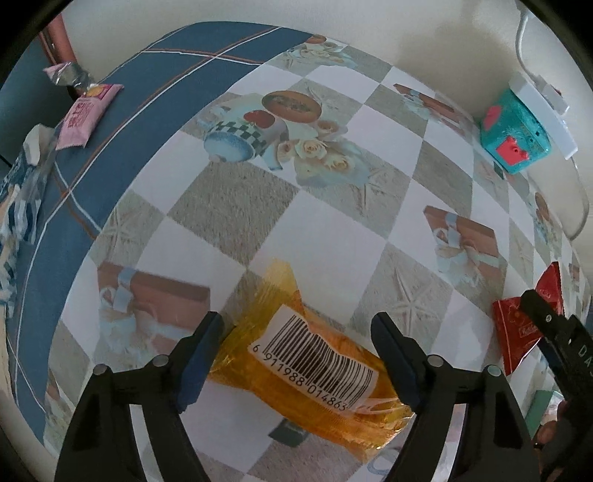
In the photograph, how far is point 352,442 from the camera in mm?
89

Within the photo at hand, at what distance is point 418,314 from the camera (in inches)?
5.09

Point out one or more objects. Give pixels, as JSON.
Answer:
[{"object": "translucent orange barcoded snack packet", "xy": [315, 375]}]

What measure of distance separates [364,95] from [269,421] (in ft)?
0.91

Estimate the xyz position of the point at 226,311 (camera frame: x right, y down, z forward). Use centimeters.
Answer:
(-3.9, 3.1, 12.0)

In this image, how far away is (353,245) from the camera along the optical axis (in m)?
0.14

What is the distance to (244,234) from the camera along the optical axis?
0.13m

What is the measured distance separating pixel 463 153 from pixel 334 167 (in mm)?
160

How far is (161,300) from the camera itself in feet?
0.39

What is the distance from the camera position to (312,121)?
0.16 m

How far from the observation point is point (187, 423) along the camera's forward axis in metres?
0.10

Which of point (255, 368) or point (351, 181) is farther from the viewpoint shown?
point (351, 181)

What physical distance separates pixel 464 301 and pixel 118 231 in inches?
10.09

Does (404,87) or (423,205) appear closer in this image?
(423,205)

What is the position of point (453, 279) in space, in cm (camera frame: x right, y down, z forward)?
(11.7, 1.8, 13.8)

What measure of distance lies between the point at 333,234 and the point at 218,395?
119 millimetres

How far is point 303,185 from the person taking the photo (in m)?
0.14

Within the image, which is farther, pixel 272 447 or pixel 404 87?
pixel 404 87
